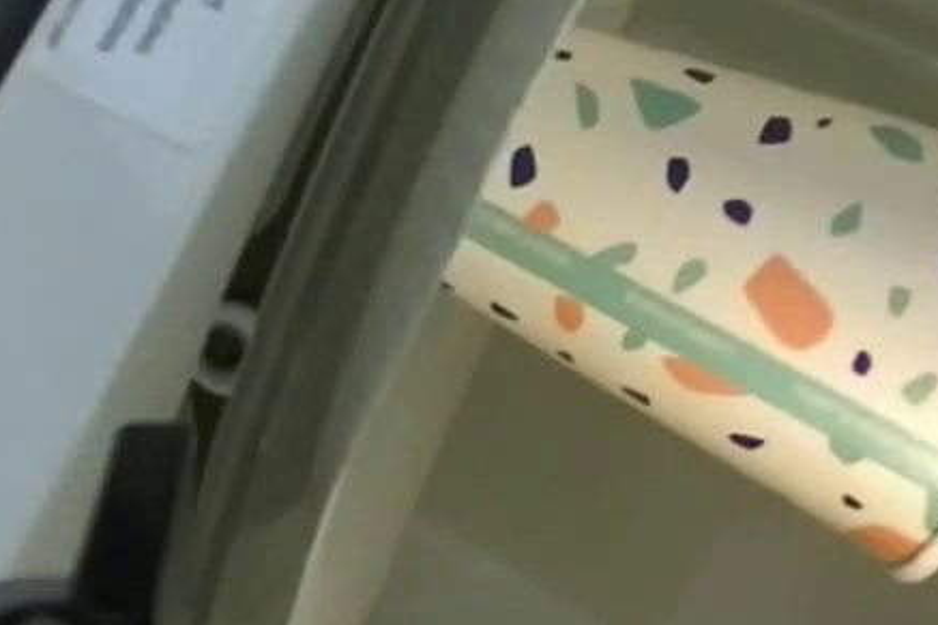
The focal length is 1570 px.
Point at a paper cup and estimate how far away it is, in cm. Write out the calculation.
Pixel: (801, 267)
Edge pixels: (691, 440), (863, 108)
Span in the image = sqrt((863 - 691)**2 + (440 - 108)**2) = 374 px
Physical span ~ 7.0 cm
Depth = focal length * physical span / span in the image = 1570 * 7.0 / 374 = 29.4 cm
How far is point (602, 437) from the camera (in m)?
0.493
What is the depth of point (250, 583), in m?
0.240
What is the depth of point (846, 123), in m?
0.297
